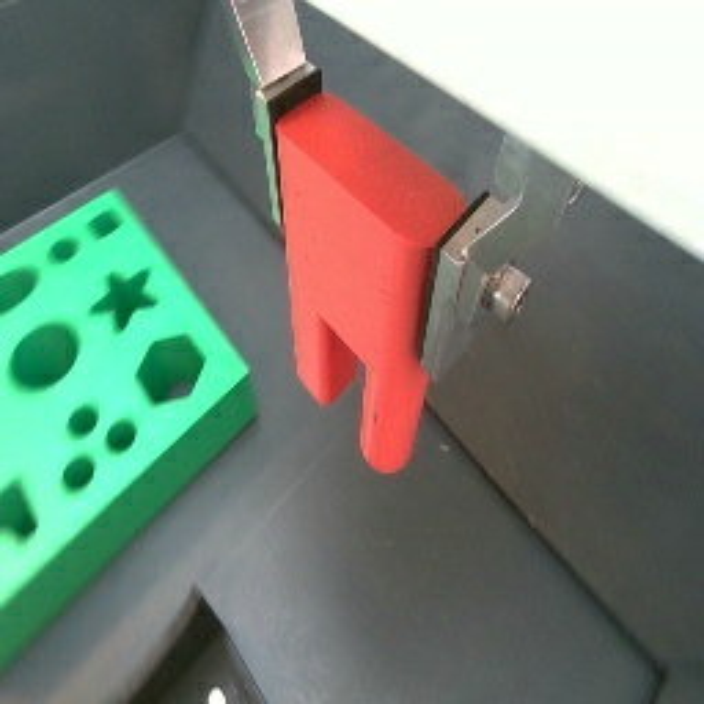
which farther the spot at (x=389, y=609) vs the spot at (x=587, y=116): The spot at (x=389, y=609)
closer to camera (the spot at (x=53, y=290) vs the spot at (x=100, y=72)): The spot at (x=53, y=290)
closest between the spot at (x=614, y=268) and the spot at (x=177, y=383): The spot at (x=614, y=268)
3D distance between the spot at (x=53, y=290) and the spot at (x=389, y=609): 0.340 metres
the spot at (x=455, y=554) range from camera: 0.327 metres
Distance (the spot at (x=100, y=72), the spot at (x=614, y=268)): 0.523 metres
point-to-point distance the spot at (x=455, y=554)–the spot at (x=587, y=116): 0.302 metres
